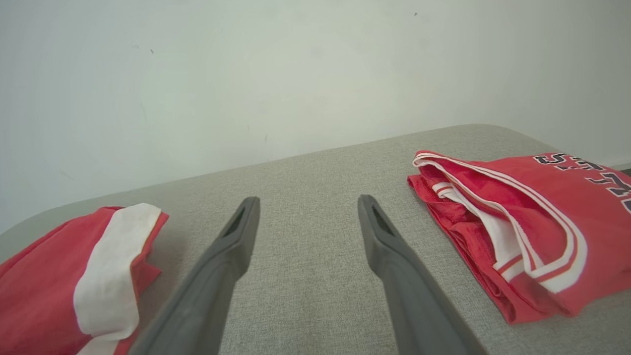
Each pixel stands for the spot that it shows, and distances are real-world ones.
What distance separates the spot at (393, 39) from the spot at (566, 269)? 529mm
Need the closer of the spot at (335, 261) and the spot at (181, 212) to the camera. the spot at (335, 261)
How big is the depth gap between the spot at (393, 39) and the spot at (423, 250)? 324mm
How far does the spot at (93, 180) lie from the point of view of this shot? 683mm
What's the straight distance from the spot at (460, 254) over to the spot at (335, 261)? 108mm
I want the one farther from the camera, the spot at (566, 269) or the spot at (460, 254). the spot at (460, 254)
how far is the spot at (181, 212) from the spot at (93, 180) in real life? 553mm
